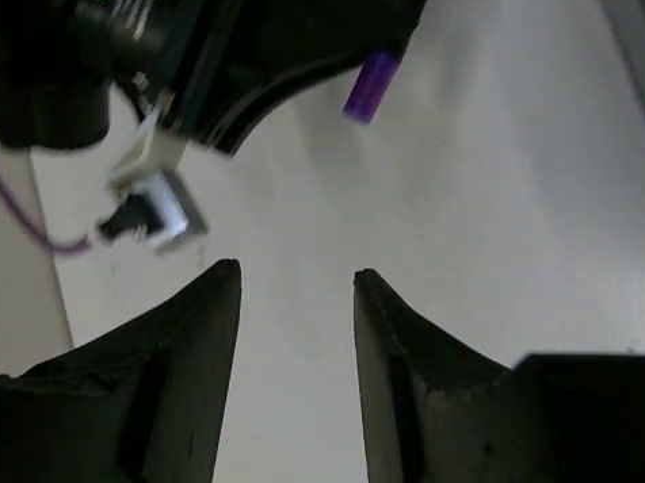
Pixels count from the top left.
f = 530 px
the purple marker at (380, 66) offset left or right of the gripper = Right by 35 millimetres.
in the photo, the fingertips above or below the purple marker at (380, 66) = Below.
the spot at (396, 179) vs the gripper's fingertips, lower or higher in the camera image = Higher.
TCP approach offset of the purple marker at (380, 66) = 132 millimetres.
